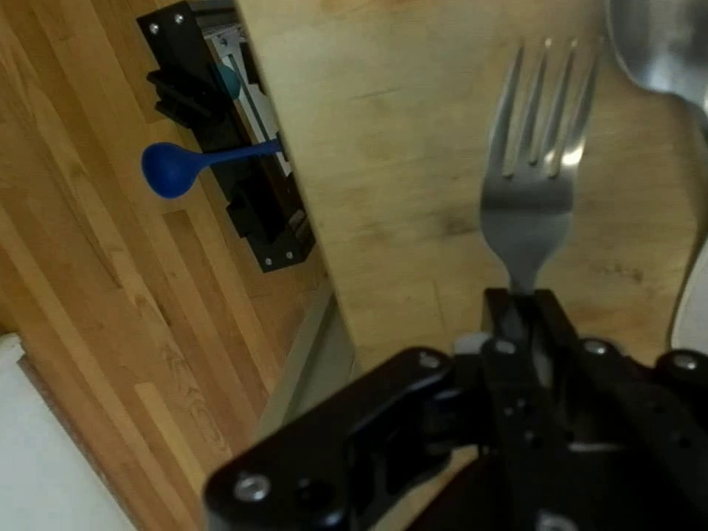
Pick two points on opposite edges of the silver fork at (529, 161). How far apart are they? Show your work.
True size ≈ 2.7 cm
Edges: (489, 154), (577, 170)
Apparent size = √((577 - 489)² + (170 - 154)²) = 89 px
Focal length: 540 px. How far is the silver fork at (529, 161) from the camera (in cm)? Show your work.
Depth = focal length · true size / apparent size = 540 · 2.7 / 89 = 16.4 cm
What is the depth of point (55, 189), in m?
1.162
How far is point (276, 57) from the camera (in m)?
0.168
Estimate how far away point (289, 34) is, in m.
0.164
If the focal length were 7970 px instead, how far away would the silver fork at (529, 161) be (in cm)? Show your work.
Depth = focal length · true size / apparent size = 7970 · 2.7 / 89 = 241.8 cm
